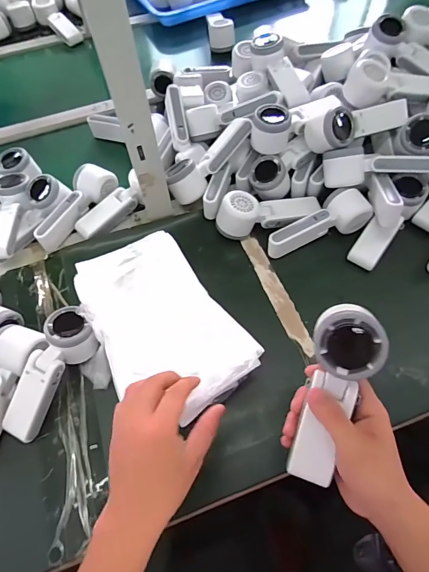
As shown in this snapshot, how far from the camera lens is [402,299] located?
0.52m

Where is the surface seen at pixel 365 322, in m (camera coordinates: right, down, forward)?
(0.123, 0.030, 0.304)

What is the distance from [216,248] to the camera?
59.4 centimetres

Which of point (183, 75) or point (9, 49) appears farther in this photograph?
point (9, 49)

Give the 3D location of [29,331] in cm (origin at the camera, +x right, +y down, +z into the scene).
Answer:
(-23.9, 5.9, 48.1)

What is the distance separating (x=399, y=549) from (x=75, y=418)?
36.6 cm

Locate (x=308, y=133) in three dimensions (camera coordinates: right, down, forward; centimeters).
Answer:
(14.2, -22.9, 56.1)

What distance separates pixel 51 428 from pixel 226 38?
91.1 centimetres

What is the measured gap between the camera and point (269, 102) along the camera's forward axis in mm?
585

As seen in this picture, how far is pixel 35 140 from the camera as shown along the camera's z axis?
2.514ft

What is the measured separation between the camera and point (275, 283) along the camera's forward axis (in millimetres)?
548

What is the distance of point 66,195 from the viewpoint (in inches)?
24.31

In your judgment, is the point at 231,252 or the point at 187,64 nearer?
the point at 231,252

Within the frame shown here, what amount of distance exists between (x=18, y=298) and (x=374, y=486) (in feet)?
1.71

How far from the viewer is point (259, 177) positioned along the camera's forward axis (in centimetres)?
58.7

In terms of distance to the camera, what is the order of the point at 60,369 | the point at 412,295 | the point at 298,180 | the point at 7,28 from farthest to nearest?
1. the point at 7,28
2. the point at 298,180
3. the point at 412,295
4. the point at 60,369

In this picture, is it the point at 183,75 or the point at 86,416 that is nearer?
the point at 86,416

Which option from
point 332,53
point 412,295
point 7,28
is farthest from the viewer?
point 7,28

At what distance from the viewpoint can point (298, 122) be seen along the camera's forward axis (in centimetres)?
58.0

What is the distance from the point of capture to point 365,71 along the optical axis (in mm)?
559

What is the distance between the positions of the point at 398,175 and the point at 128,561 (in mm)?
597

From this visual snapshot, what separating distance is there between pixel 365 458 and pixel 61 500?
0.33 m

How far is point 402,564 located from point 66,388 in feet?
1.33
